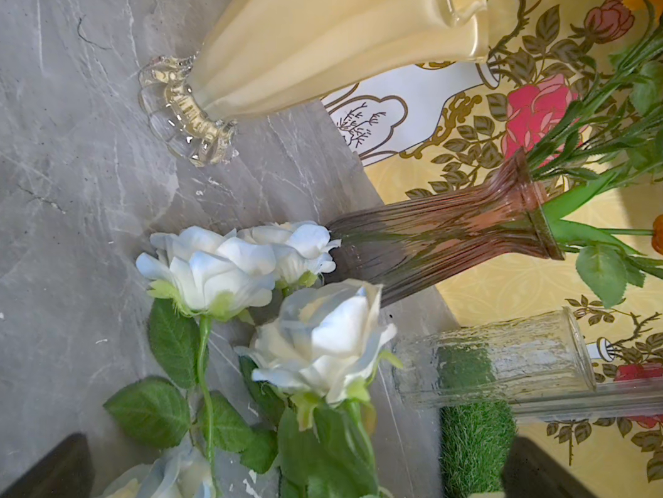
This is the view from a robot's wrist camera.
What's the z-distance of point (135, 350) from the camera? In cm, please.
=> about 25.6 cm
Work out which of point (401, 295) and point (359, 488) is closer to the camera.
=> point (359, 488)
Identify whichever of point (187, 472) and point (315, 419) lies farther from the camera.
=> point (315, 419)
